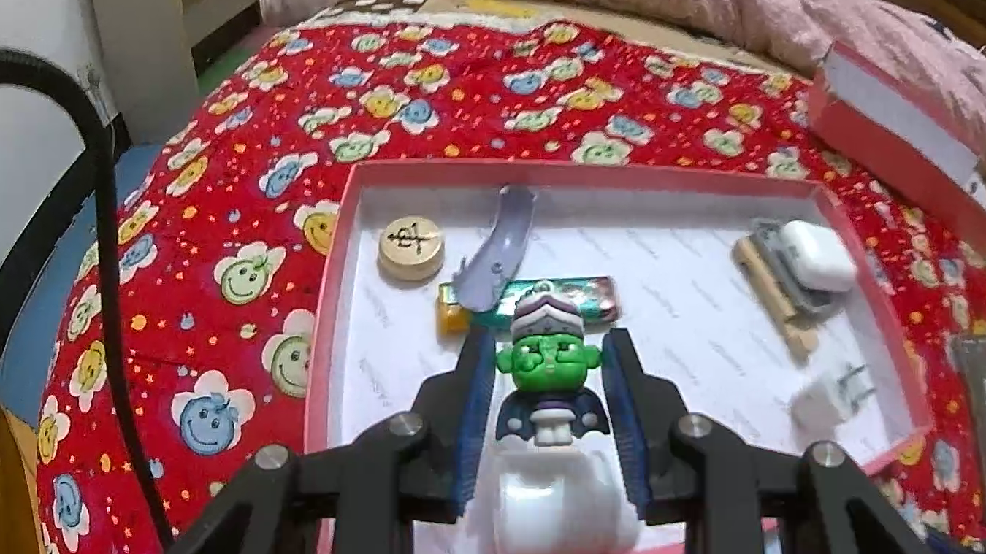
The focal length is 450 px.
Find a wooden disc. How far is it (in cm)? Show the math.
Position in the image: (410, 247)
Edge pixels: (411, 215), (411, 285)
Size in the image = 285 - 215 = 70 px
Real size ≈ 3.3 cm
Distance = focal length · real size / size in the image = 450 · 3.3 / 70 = 21.2 cm
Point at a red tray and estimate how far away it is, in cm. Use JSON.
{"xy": [329, 280], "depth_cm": 15.7}
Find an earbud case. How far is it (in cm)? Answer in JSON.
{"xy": [817, 252], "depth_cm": 20.8}
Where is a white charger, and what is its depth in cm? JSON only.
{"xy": [829, 397], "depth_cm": 16.0}
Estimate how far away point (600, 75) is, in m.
0.397
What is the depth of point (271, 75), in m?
0.336
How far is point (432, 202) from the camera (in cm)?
21.4
